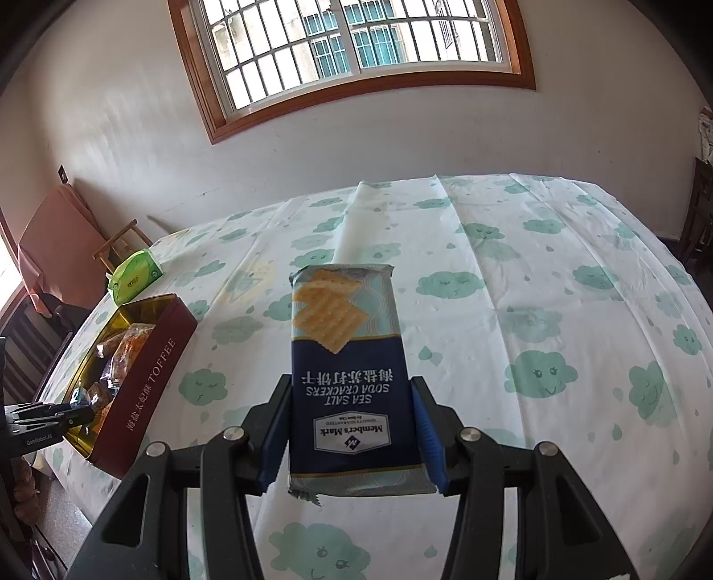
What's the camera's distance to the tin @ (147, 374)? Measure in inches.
I'd say 9.1 in.

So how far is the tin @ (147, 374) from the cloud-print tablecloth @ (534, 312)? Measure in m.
0.399 m

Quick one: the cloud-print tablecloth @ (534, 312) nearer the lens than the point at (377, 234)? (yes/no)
yes

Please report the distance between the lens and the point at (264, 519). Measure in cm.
It's about 14.0 cm away.

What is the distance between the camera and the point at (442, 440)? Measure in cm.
It's roughly 7.5 cm from the lens.

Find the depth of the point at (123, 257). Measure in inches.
The camera is 51.6 in from the point at (123, 257).

